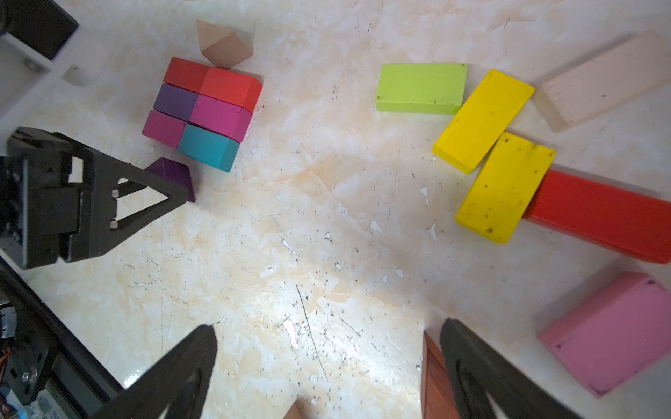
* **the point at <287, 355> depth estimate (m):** 0.190
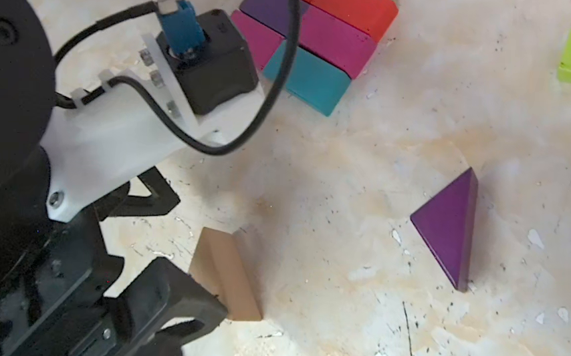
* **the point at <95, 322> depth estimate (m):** 0.207
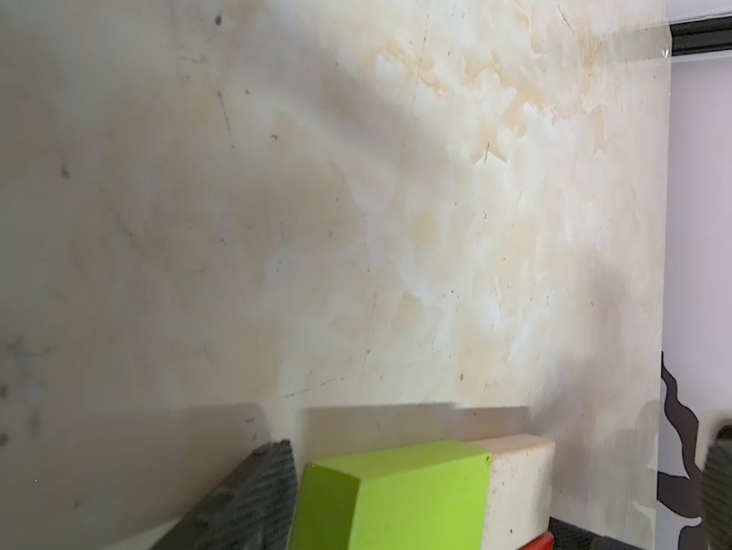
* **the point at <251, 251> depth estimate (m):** 0.095
